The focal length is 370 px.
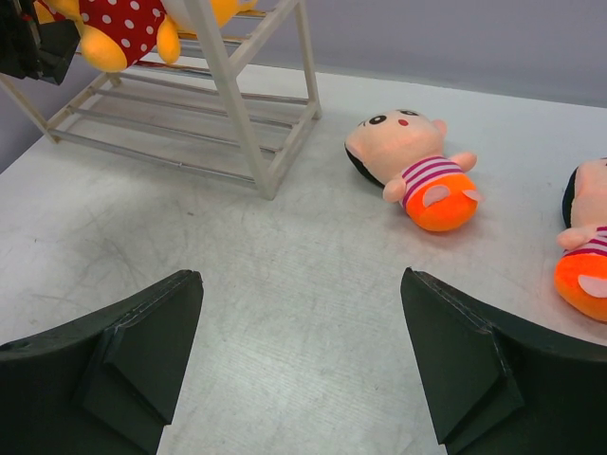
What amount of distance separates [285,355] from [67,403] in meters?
0.335

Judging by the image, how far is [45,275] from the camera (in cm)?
49.4

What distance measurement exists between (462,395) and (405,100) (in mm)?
570

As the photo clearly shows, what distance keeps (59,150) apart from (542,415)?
0.773 m

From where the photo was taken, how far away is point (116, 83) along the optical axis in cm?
73.5

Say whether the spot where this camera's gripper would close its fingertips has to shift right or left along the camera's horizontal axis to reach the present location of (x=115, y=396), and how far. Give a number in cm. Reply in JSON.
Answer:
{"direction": "left", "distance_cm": 4.0}

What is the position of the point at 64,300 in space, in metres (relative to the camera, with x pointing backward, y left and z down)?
(-0.466, 0.300, 0.094)

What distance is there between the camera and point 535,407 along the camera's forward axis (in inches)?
2.48

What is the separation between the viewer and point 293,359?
1.255 feet

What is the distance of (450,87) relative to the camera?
62.3cm

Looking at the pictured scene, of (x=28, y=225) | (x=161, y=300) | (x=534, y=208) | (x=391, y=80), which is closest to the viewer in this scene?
(x=161, y=300)

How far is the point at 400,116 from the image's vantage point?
1.455 ft

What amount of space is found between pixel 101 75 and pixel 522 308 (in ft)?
2.617

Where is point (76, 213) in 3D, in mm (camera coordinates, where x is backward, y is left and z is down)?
(-554, 337, -19)

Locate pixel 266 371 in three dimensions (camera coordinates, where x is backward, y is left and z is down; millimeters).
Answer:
(-380, 35, 148)

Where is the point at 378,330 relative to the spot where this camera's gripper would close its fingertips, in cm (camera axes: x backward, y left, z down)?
(-23.8, -8.3, 9.0)

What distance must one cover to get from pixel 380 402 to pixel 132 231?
38.6 cm

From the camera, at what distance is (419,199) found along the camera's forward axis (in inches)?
15.78

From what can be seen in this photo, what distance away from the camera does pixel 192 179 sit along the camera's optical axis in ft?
1.837

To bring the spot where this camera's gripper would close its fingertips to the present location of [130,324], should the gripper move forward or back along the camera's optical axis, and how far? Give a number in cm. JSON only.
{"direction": "back", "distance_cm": 5.8}

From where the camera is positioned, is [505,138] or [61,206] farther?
[61,206]

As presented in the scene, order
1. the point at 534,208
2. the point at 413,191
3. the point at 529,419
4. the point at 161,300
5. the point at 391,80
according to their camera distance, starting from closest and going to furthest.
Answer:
the point at 529,419, the point at 161,300, the point at 413,191, the point at 534,208, the point at 391,80

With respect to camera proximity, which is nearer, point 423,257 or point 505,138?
point 423,257

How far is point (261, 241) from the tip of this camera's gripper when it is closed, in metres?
0.330

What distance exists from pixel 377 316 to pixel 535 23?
1.506ft

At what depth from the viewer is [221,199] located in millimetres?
527

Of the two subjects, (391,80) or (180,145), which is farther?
(391,80)
